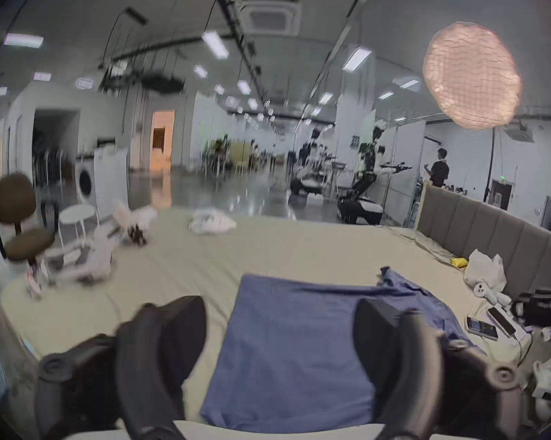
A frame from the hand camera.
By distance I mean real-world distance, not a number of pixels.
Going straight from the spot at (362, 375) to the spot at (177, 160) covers 7.60m.
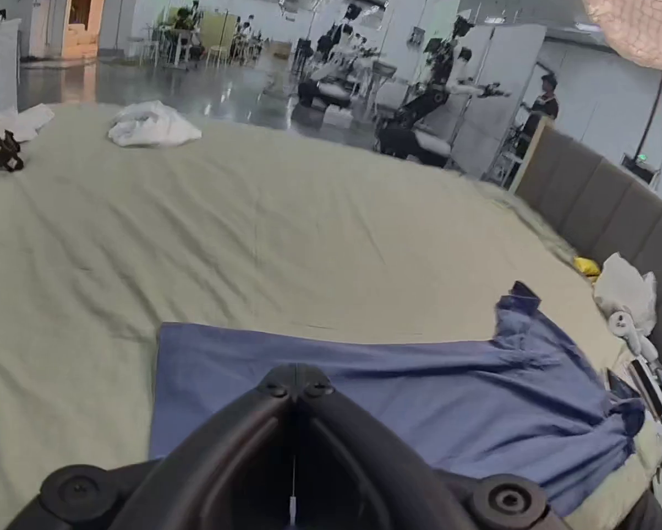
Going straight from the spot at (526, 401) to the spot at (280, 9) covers 7.46m.
